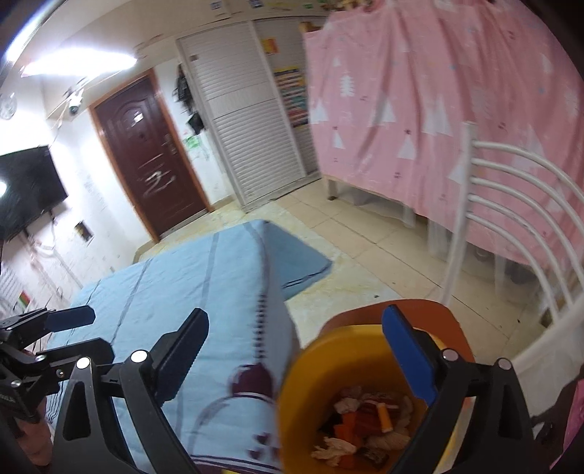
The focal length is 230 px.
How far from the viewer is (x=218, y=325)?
0.210 meters

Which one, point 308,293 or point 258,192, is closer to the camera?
point 308,293

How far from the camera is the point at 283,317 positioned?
0.268 metres

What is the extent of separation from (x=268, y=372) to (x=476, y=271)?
4.114ft

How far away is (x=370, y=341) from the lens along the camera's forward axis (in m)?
0.278

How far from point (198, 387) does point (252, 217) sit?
2.098 meters

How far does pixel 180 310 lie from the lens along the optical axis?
0.243 meters

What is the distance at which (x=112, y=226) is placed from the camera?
1941 millimetres

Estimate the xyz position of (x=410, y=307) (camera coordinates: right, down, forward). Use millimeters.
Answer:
(303, 152, 507)

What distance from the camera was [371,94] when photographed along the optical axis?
3.433 feet

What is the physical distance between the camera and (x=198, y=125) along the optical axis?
169.0 centimetres

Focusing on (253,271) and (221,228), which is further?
(221,228)

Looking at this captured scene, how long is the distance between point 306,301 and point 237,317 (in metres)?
0.996

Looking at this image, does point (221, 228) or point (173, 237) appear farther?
point (173, 237)

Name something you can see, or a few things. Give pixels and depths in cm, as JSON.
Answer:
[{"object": "maroon door", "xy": [146, 153], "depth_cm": 202.5}, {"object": "yellow bin", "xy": [310, 394], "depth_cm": 30.3}, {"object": "white slatted chair", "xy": [462, 206], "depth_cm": 34.1}, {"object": "orange-red stool", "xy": [420, 310], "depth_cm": 48.9}]

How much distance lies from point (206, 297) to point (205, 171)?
2.573 meters

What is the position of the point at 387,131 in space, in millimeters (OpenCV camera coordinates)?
(552, -683, 1095)

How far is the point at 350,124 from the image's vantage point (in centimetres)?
130.0
